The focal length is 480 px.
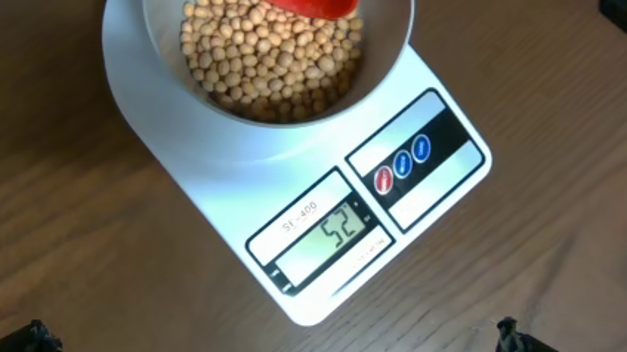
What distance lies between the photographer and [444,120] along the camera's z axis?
0.283 meters

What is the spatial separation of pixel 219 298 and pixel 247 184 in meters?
0.070

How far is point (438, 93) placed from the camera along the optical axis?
0.283m

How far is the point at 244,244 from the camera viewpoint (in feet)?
0.837

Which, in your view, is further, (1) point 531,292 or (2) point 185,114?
(1) point 531,292

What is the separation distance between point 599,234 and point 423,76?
151 millimetres

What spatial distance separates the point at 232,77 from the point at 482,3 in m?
0.181

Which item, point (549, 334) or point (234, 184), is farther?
point (549, 334)

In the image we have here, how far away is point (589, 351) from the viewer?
29.7cm

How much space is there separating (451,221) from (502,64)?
106 millimetres

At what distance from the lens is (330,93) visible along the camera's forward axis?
0.245 meters

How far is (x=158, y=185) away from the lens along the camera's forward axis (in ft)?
0.900

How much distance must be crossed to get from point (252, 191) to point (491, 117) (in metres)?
0.159

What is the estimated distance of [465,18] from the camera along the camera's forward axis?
0.315 meters

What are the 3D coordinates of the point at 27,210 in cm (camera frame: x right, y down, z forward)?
(-16.3, 2.0, 26.2)

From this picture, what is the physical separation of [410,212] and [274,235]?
7.9 centimetres

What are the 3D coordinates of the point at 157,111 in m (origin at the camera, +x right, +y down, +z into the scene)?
(-0.080, -0.033, 0.241)

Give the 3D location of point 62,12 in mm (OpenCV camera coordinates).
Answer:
(-150, -98, 280)

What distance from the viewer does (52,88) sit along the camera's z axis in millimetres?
273

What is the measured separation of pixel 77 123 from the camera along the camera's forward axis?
27.2 cm

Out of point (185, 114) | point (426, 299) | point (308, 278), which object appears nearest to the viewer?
point (185, 114)

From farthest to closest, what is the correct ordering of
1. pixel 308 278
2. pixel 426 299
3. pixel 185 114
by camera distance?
1. pixel 426 299
2. pixel 308 278
3. pixel 185 114
